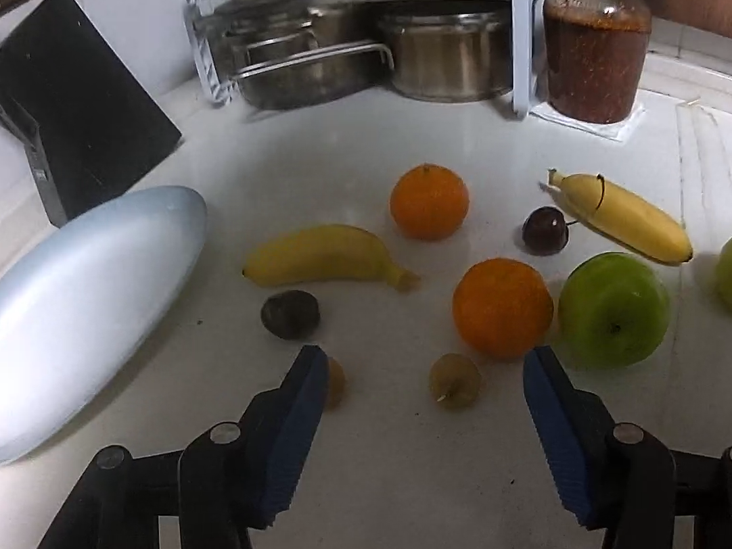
If the big green apple at x=615, y=311 tows the small yellow-green fruit at x=455, y=378 behind it, which way is the pair heading in the image, left or right? Answer: right
In which direction, leftward or rightward from the camera, would a sideways sweep of the small yellow-green fruit at x=455, y=378 bring it into contact with the big green apple at x=615, y=311? Answer: rightward
Would a sleeve tailored to the small yellow-green fruit at x=455, y=378 be too loose on the big green apple at x=615, y=311? Answer: no
If both were equally far from the lens, would the big green apple at x=615, y=311 block less of the view behind it than the small yellow-green fruit at x=455, y=378? Answer: no
